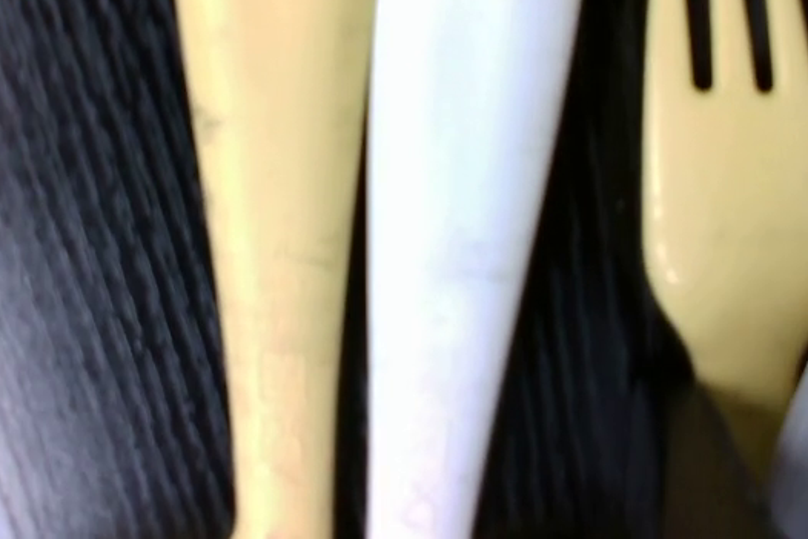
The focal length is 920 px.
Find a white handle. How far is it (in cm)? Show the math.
Position in the image: (461, 172)
Opposite edges: (367, 177), (545, 190)
Apparent span = sqrt((545 - 367)^2 + (190 - 177)^2) = 178 px
Actual span: about 2.0 cm
Depth = focal length * actual span / apparent span = 920 * 2.0 / 178 = 10.3 cm
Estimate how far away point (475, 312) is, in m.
0.107
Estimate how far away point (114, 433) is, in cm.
12.1
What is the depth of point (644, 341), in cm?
11.7
